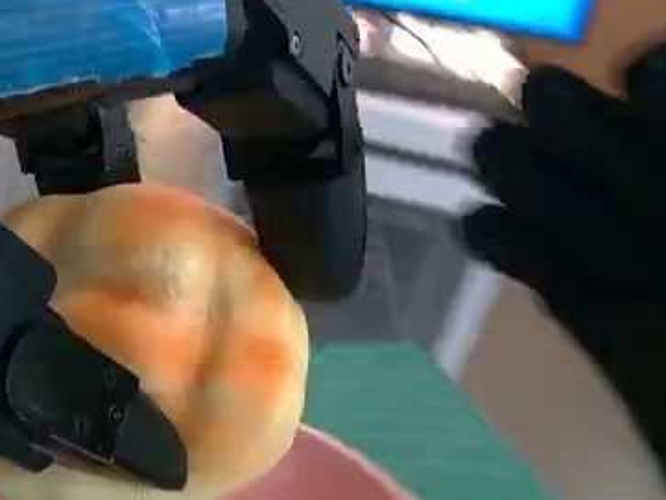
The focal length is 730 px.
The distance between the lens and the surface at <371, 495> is 31.0 centimetres.
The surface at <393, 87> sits 115.0 centimetres from the camera.
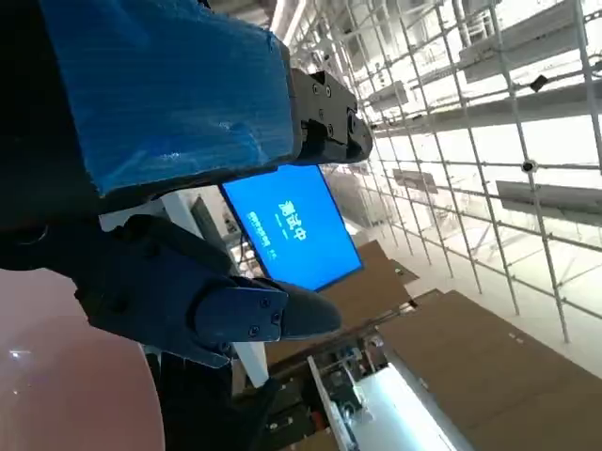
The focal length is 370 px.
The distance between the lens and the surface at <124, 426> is 29.3 centimetres.
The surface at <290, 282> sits 133.2 centimetres from the camera.
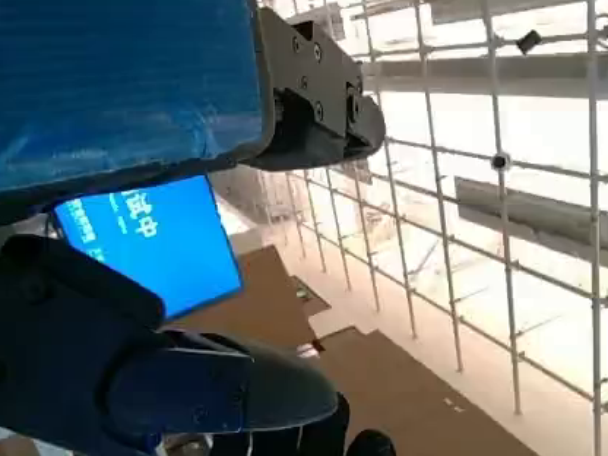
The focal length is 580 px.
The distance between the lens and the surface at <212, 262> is 130.8 centimetres.
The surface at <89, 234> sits 118.0 centimetres from the camera.
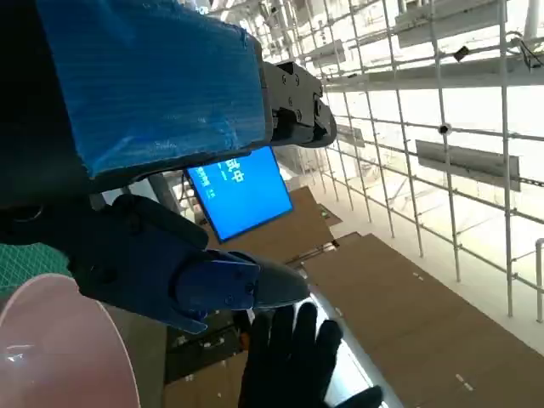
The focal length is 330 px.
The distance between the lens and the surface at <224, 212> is 130.2 centimetres.
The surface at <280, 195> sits 134.9 centimetres from the camera.
